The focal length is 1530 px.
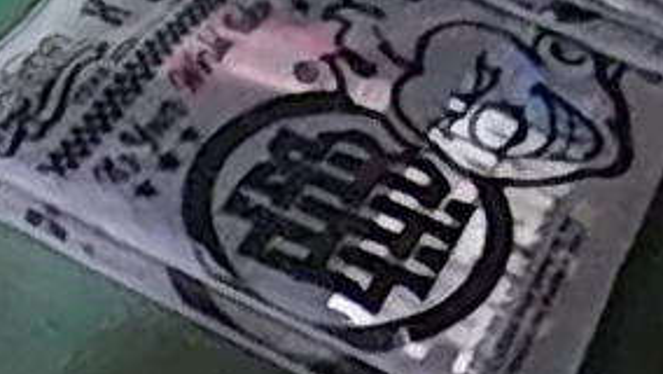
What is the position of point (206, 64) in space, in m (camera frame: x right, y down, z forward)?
(-0.060, -0.059, 0.733)

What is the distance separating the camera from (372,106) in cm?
72.5

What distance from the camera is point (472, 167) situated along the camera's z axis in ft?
2.331

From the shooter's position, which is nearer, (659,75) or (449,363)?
(449,363)

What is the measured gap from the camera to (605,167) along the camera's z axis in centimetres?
72.2

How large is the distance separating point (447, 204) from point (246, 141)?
96mm

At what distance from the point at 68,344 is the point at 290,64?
0.173 m

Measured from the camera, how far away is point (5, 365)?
65.8 cm

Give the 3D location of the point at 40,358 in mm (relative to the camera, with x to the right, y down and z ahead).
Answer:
(-126, 74, 662)

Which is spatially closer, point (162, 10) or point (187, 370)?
point (187, 370)

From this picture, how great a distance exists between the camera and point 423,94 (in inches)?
28.95

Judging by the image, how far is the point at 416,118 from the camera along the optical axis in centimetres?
72.7

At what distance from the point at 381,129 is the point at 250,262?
100 millimetres

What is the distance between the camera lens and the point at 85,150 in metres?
0.680

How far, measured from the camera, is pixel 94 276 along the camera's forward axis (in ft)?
2.220

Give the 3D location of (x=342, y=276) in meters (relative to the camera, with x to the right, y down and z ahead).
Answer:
(0.004, 0.038, 0.656)

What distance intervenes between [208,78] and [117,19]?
5.9 cm

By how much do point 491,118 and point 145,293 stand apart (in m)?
0.187

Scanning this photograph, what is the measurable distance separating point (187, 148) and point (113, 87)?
0.164ft

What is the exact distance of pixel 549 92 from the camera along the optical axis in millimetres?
749

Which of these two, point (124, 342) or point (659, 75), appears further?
point (659, 75)
